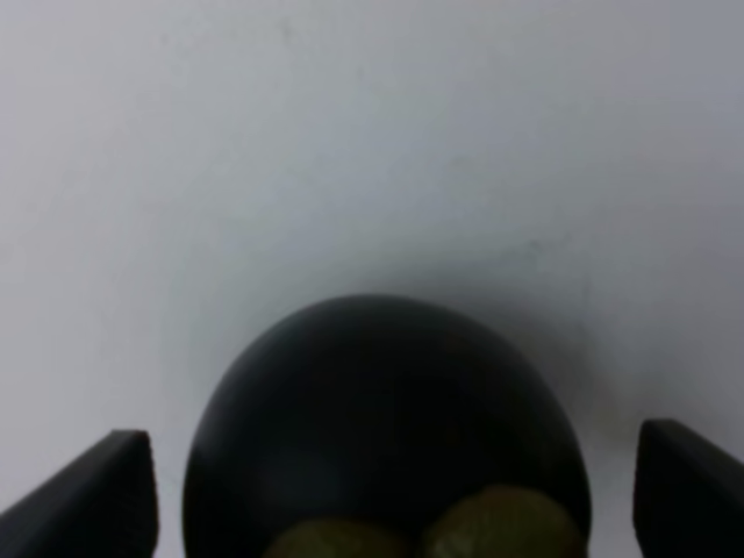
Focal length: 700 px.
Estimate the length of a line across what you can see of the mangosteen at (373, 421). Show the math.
Real size: about 5.6 cm
Opposite edges: (196, 434), (561, 409)
Size in pixels = sqrt((561 - 196)^2 + (434 - 409)^2) = 366 px
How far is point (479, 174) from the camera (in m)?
0.13
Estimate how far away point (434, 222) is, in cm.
13.2
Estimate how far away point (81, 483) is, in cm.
9.5
